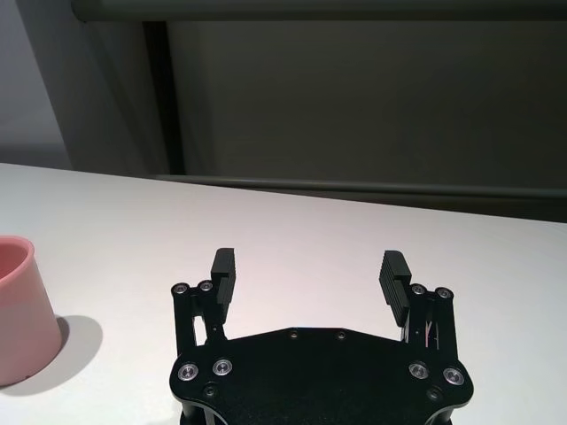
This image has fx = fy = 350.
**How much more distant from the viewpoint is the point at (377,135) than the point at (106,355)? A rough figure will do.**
65 centimeters

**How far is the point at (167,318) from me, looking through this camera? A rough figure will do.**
29 centimeters

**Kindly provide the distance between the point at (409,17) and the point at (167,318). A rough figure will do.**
61 centimeters

